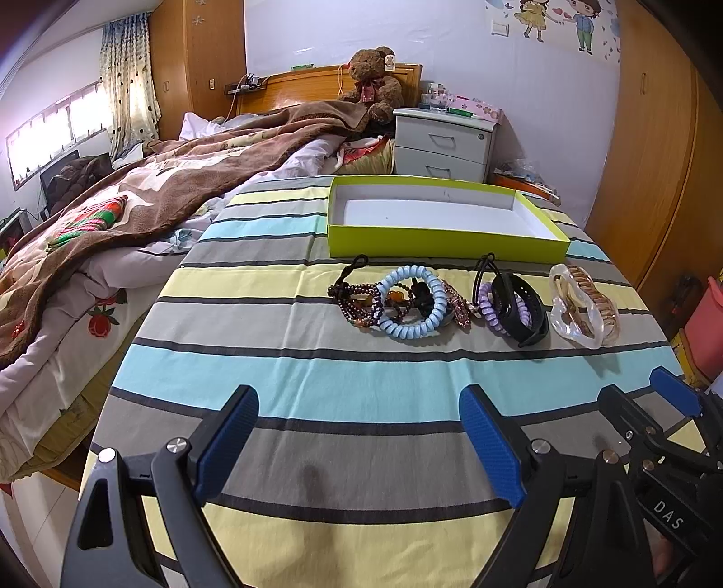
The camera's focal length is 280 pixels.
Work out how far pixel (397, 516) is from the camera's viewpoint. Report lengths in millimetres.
about 110 mm
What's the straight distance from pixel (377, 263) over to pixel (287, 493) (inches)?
about 8.0 in
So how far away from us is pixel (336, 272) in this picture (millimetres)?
about 242 mm
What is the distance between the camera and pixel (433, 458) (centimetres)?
about 13.3 cm
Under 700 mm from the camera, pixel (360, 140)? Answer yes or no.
no
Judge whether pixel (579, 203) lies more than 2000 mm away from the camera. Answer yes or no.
no
